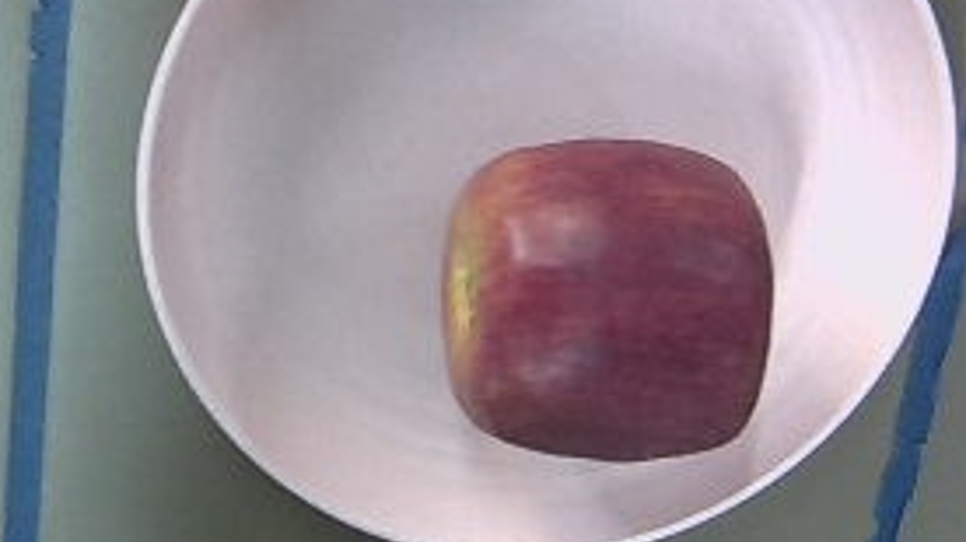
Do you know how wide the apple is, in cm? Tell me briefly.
Somewhere near 7.2 centimetres.
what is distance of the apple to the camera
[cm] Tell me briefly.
Its depth is about 35.2 centimetres.
